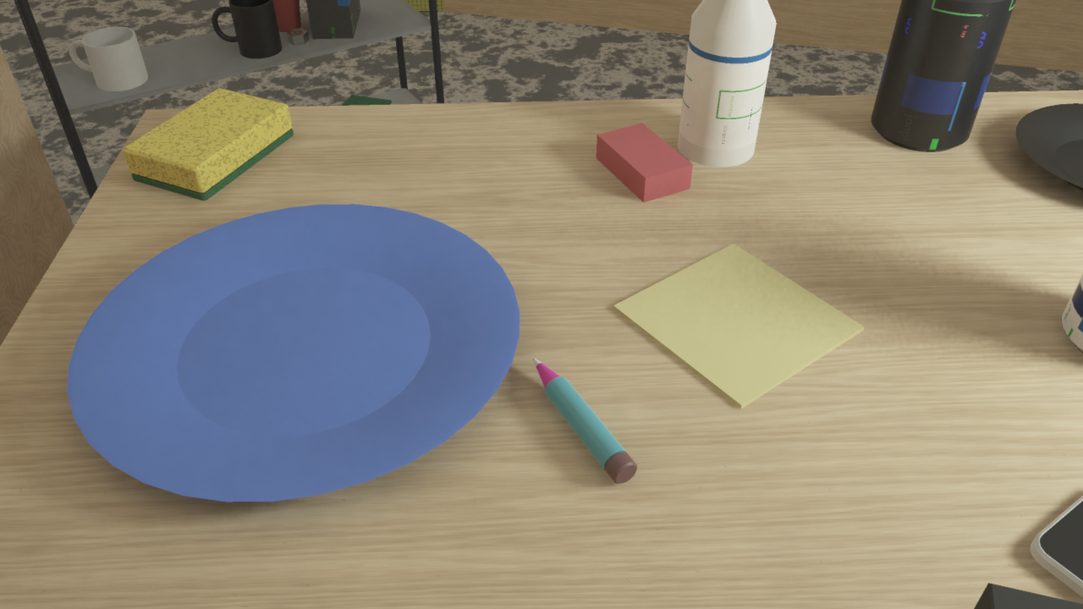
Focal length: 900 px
So how far away from us is the plate near (294, 353) in this picture?
Answer: Somewhere near 527 mm.
Distance from camera: which is greater, the tile near (738, 323) or the sponge near (209, 144)?
Answer: The sponge is further.
how far is it the plate near (294, 353) to the sponge near (209, 144)
Answer: approx 225 mm
Distance of the marker near (587, 425) from the lens?
Answer: 470 mm, roughly.
Need to know the nearer one: the surface at (741, 384) or the surface at (148, 197).
Answer: The surface at (741, 384) is closer to the camera.
